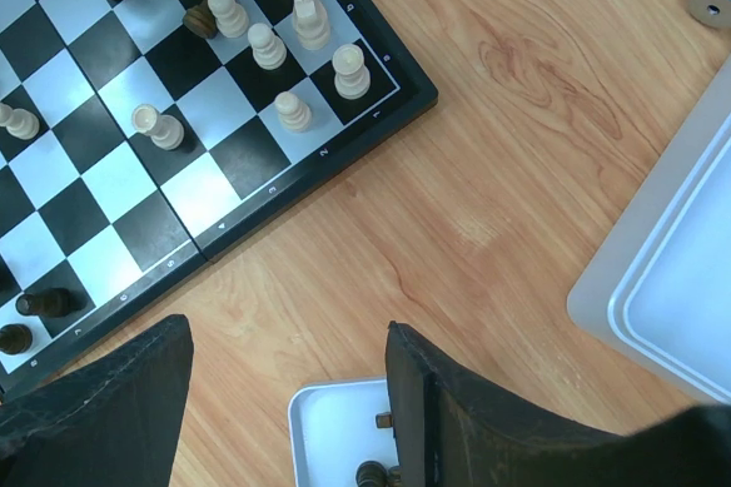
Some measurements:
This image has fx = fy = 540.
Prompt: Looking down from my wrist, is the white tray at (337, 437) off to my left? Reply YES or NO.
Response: NO.

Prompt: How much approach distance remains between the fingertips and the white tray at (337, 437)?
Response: 2.9cm.

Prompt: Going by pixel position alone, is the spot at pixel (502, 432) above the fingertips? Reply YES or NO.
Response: NO.

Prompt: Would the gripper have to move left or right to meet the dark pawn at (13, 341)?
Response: That's left.

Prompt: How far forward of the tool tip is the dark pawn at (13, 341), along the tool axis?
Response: About 6.7cm along the axis.

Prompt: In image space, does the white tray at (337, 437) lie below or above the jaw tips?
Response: In the image, the white tray at (337, 437) is below the jaw tips.

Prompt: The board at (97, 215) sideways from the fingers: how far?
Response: Maybe 10.6cm to the left.

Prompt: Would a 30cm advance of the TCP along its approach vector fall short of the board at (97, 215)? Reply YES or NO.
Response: NO.

